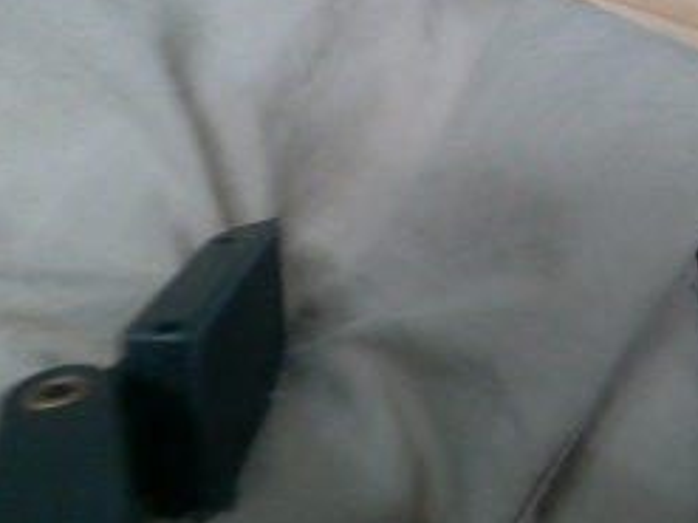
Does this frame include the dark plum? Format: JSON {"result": false}
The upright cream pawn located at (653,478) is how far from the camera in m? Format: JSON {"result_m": null}
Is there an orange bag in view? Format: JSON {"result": false}
